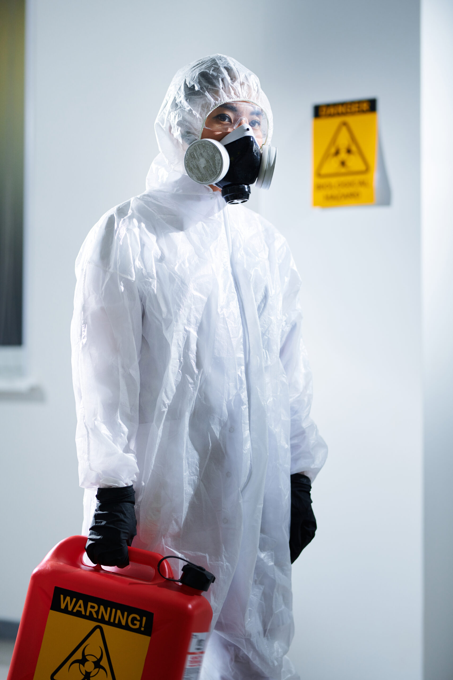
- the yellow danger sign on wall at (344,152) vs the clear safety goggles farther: the yellow danger sign on wall
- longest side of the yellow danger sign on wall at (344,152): 0.9 feet
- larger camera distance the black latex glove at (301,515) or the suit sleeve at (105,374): the black latex glove
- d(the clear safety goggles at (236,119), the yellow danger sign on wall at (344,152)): 1.6 feet
